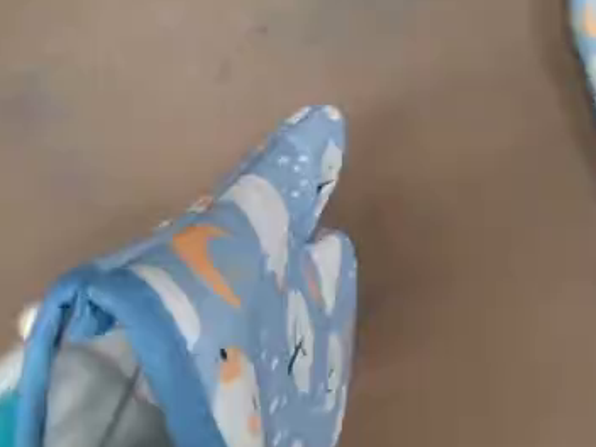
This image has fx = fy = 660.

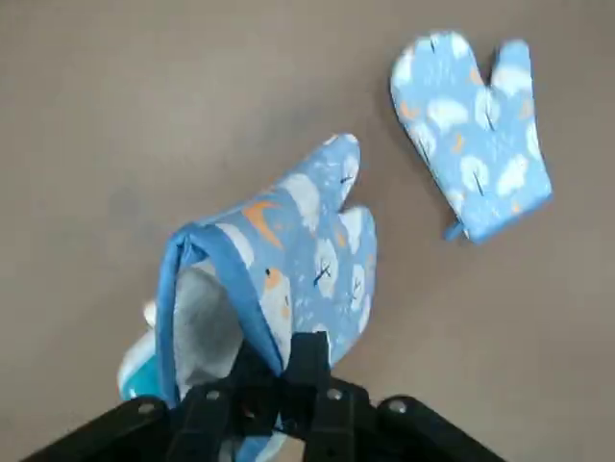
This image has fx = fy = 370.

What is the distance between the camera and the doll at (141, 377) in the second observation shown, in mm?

328

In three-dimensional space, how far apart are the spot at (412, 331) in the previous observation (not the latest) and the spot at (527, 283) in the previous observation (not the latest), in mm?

87

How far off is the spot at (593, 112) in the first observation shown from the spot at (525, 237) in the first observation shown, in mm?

92

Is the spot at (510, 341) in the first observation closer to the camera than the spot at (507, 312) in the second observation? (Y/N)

Y

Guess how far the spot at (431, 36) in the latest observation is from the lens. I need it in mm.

414

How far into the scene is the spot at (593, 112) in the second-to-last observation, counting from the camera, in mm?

435

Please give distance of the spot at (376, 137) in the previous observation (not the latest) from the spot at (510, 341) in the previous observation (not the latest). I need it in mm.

176

